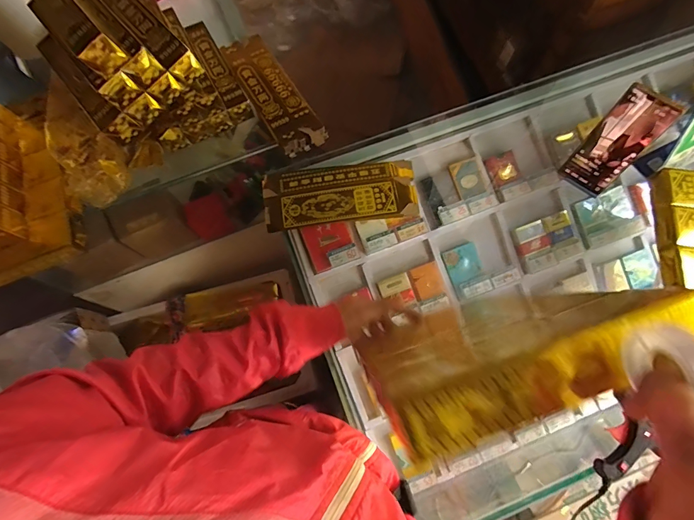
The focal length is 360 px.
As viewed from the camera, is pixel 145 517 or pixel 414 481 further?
pixel 414 481

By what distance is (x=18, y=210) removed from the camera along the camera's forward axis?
22.72 inches

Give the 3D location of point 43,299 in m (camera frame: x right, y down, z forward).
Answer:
(-1.443, 0.187, 1.729)

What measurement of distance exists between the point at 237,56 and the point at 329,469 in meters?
0.733

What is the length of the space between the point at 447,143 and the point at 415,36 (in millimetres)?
1196

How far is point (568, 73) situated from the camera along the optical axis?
710 mm

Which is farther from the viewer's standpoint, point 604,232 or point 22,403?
point 604,232

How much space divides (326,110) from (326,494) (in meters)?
1.876

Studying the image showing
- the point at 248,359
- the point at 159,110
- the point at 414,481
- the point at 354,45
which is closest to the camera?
the point at 248,359

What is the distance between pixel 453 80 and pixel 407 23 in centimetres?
34.6

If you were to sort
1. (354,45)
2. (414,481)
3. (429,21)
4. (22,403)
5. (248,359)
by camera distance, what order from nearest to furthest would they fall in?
(22,403)
(248,359)
(414,481)
(429,21)
(354,45)

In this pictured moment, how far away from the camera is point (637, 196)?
2.266 feet

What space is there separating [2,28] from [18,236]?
0.620 meters

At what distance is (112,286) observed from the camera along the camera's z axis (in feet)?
2.908

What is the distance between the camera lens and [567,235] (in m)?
0.671

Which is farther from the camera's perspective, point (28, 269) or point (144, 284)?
point (144, 284)

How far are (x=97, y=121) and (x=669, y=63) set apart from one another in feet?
3.365

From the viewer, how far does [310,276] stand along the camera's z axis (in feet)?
2.129

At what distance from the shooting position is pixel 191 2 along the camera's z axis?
105.2cm

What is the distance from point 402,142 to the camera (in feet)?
2.198

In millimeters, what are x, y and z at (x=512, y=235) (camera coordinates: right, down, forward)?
(306, -45, 673)

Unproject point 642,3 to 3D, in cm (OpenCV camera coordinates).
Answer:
(74.6, -64.9, 91.8)

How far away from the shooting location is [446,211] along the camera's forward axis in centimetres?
65.6
